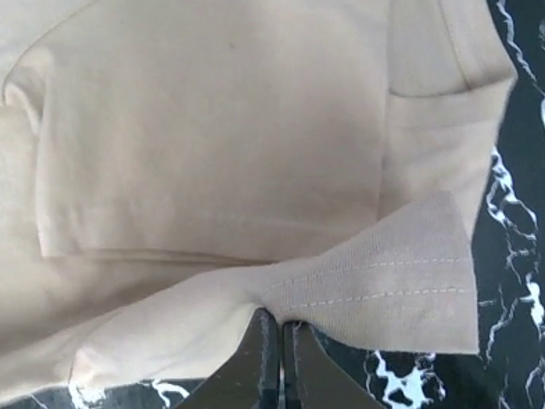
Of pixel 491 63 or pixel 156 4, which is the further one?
pixel 491 63

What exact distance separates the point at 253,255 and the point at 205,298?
0.131 m

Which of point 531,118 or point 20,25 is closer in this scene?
point 20,25

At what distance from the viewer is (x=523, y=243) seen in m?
0.322

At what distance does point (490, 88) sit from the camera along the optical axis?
298 millimetres

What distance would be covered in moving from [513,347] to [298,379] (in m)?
0.291

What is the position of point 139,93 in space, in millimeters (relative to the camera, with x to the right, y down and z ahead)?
(-66, -55, 279)

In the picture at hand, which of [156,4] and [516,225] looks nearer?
[156,4]

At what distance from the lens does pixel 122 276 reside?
300 mm

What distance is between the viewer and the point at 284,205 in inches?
11.90

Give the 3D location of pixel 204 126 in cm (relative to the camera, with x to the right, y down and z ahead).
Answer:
(-3.5, -4.0, 28.8)

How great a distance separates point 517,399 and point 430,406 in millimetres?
61

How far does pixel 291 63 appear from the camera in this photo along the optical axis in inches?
11.34

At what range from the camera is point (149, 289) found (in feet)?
0.994

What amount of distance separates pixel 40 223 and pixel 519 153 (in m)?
0.267

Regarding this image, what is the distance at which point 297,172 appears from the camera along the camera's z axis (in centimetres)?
29.9

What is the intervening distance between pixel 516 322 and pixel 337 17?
8.39 inches

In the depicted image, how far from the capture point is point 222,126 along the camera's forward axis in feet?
0.949

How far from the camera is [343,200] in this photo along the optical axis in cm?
30.5

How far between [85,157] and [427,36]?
189mm

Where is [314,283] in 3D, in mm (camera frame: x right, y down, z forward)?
(12, 22, 149)
